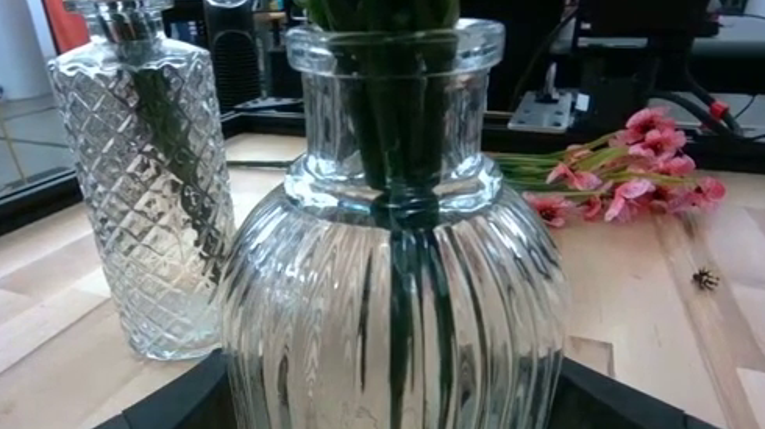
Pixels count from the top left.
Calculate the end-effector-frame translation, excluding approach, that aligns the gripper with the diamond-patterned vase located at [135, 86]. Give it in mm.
77 left / 60 up
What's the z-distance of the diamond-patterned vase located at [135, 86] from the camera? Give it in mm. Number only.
162
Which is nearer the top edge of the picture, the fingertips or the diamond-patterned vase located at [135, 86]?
the diamond-patterned vase located at [135, 86]
